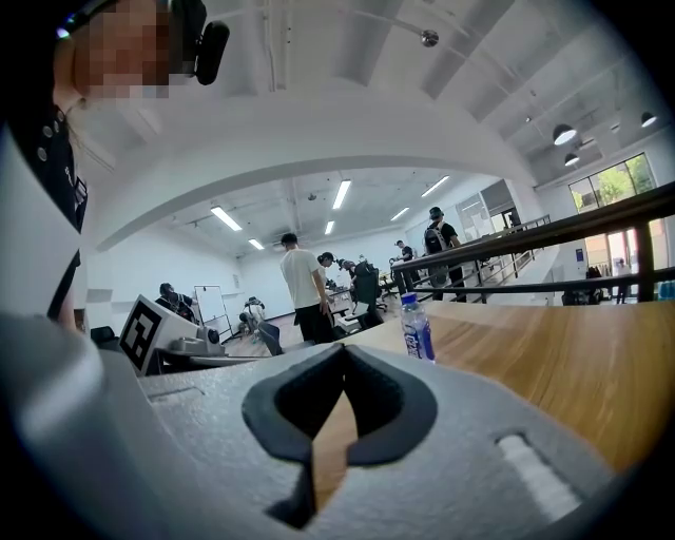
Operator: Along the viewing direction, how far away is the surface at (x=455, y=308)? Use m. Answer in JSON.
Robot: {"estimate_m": 0.665}
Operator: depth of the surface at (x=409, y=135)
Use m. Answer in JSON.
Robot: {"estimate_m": 1.645}
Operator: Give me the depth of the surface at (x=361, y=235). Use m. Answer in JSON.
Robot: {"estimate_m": 5.574}
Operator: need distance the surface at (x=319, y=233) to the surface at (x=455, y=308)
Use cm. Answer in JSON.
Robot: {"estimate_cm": 501.1}
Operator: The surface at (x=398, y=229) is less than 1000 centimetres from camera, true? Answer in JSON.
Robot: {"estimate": true}
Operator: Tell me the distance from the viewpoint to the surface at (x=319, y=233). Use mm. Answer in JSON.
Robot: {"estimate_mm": 5336}
